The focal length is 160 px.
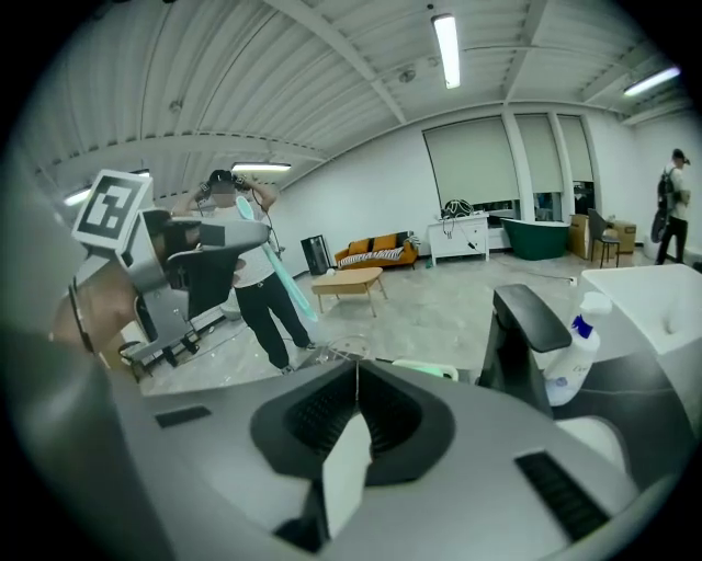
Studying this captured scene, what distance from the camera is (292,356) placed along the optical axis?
1535mm

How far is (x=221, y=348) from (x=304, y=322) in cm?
135.7

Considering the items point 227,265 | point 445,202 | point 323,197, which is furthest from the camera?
point 323,197

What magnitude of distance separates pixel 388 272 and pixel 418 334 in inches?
73.25

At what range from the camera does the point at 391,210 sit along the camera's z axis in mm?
3338

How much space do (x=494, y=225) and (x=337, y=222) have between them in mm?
3465

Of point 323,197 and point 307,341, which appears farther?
point 323,197

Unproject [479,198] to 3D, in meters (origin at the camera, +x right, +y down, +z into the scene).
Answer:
(2.318, -1.537, 2.530)

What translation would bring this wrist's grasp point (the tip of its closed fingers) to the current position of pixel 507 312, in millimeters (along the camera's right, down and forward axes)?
(158, -20, 25)

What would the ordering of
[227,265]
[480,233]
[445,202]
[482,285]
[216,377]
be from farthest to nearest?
[445,202]
[480,233]
[482,285]
[216,377]
[227,265]

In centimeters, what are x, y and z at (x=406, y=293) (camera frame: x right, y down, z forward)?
(66.3, 17.7, 217.5)

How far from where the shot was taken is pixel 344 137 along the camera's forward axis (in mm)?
2775

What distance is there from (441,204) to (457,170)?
73.4 cm

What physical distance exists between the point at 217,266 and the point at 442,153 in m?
3.77

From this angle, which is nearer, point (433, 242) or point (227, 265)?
point (227, 265)

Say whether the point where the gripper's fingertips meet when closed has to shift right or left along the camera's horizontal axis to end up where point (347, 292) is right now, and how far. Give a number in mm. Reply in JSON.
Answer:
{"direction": "left", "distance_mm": 106}

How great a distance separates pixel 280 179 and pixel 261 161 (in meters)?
1.29

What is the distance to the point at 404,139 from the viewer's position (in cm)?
262.3

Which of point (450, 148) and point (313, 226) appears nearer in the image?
point (450, 148)

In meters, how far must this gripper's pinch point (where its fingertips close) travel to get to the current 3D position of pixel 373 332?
1.58

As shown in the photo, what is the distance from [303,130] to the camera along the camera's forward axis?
216.9 cm

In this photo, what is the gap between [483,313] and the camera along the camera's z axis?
1.36 m

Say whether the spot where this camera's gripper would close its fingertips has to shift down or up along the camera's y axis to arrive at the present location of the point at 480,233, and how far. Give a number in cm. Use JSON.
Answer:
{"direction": "up", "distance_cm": 79.9}

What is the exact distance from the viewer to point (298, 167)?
11.868ft

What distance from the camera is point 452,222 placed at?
2417 mm

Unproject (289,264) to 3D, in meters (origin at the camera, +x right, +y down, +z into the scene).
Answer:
(-1.996, -0.452, 4.640)

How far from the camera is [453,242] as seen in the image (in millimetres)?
2529
